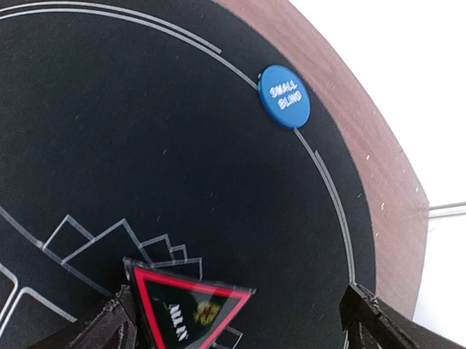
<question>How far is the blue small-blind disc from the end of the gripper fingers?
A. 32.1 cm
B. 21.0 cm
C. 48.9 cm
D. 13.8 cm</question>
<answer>D.</answer>
